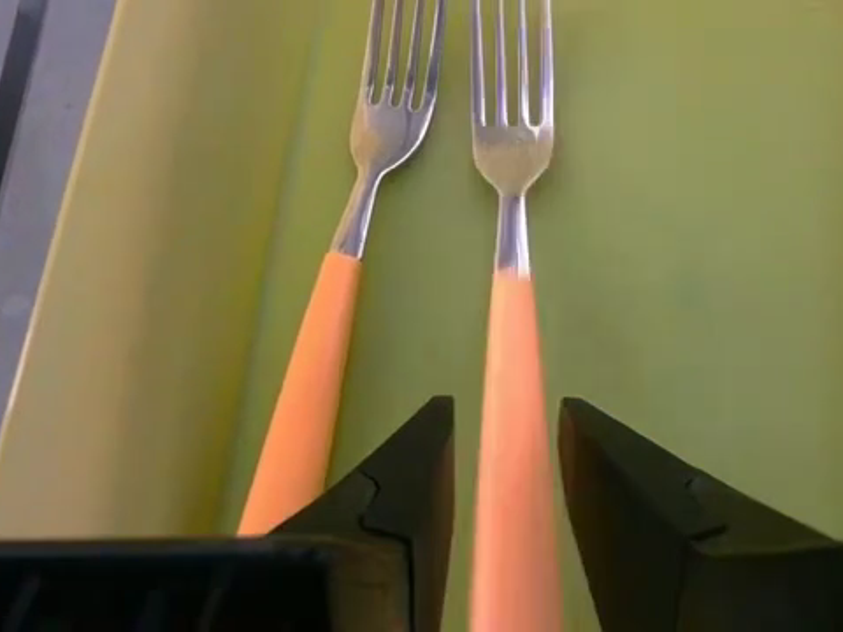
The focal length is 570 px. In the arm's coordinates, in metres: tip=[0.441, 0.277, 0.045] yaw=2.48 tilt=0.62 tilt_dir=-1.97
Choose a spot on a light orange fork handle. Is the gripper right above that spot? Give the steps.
Light orange fork handle: pixel (288, 480)
Spot straight below the gripper: (523, 430)
Gap right in the picture ≈ -0.056 m
Gap up in the picture ≈ -0.012 m
Picture right, in the arm's axes = (cos(yaw), sin(yaw)) = (cos(2.48), sin(2.48)) = (-0.789, 0.614)
Picture up, in the arm's axes = (-sin(yaw), cos(yaw)) = (-0.614, -0.789)
Move = gap right × picture right + gap up × picture up = -0.056 × (-0.789, 0.614) + (-0.012) × (-0.614, -0.789) = (0.052, -0.025) m
Target = tip + move = (0.441, 0.277) + (0.052, -0.025) = (0.493, 0.252) m
Length of the move = √(0.052² + (-0.025)²) = 0.058 m
Lined up (within 0.02 m)? 0.058 ≥ 0.02, so no
